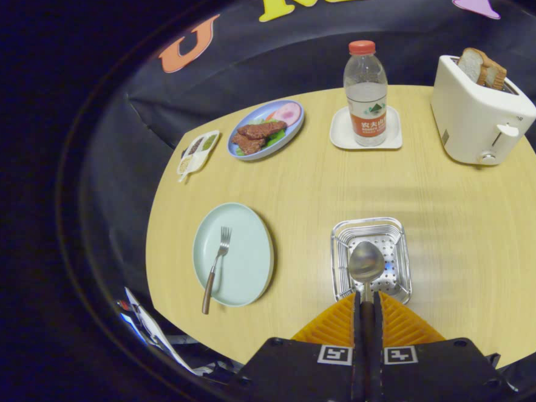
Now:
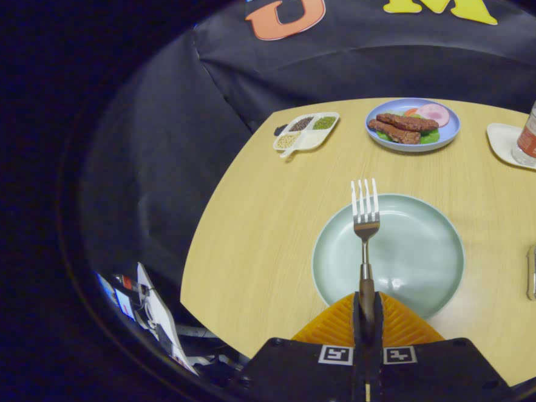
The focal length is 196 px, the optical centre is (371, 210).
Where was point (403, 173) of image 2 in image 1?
[248, 181]
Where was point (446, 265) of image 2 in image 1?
[268, 259]
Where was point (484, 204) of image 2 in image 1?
[307, 199]
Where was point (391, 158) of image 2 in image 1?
[244, 167]
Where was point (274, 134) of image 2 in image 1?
[180, 158]
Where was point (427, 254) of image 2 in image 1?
[256, 251]
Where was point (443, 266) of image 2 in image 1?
[266, 260]
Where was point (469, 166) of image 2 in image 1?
[302, 162]
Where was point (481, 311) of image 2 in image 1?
[310, 301]
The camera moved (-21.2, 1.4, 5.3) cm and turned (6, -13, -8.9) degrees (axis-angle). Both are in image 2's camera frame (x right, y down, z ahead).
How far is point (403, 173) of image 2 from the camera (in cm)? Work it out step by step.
In image 1: (248, 181)
Lens distortion: too large to triangulate
Depth by eye ≈ 33.3 cm
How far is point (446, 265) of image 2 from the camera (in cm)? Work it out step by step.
In image 1: (268, 259)
Lens distortion: too large to triangulate
Depth by eye ≈ 23.7 cm
